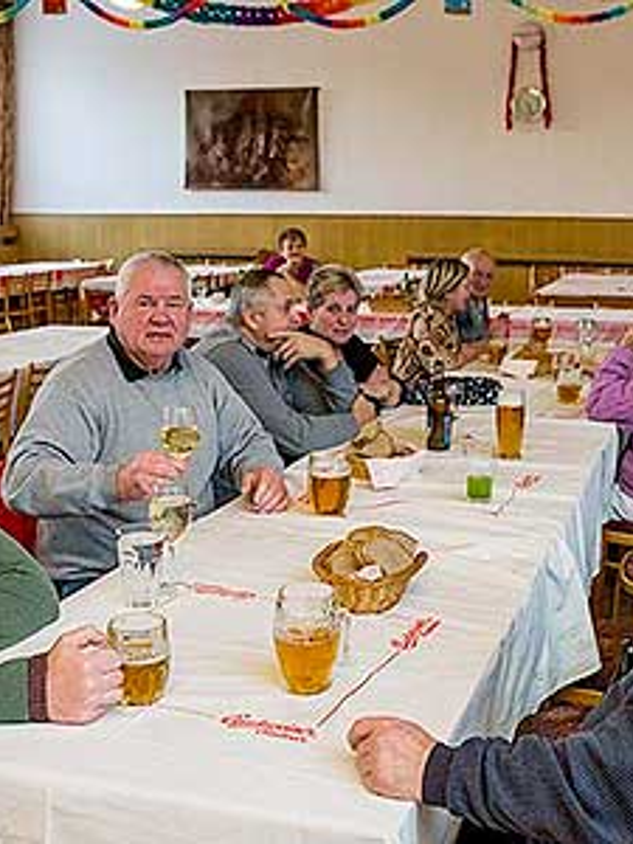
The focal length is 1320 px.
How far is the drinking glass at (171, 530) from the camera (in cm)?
253.5
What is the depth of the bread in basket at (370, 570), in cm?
237.1
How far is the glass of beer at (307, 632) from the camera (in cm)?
186.3
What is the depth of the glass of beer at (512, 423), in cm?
355.0
